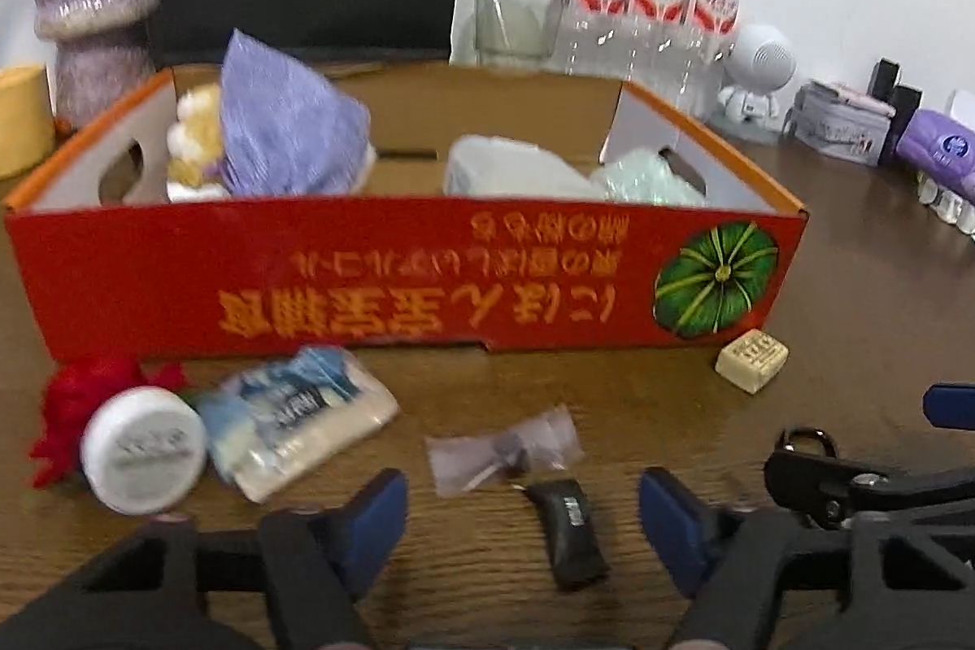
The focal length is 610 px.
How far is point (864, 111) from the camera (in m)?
0.621
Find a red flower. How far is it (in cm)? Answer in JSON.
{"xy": [80, 405], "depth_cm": 14.1}
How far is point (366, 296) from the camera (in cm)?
21.8
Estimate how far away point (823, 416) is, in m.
0.246
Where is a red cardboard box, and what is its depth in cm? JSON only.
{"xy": [395, 281], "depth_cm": 21.6}
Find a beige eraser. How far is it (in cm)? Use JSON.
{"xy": [750, 359], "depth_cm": 25.2}
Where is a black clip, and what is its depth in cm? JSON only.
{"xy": [568, 531], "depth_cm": 17.4}
